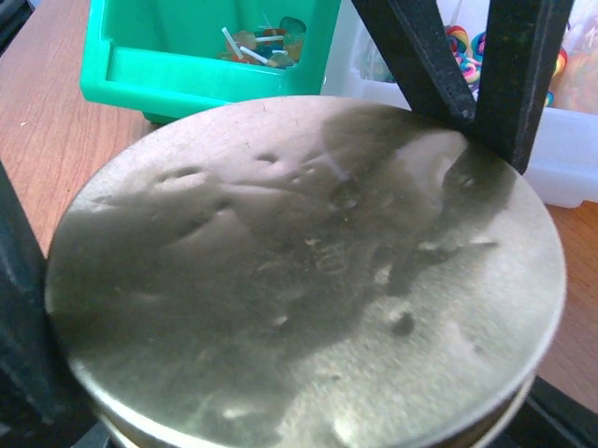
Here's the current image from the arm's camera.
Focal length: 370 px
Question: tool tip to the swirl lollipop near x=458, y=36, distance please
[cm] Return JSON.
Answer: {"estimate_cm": 24.2}

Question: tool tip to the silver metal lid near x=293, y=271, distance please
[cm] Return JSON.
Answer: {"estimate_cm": 5.1}

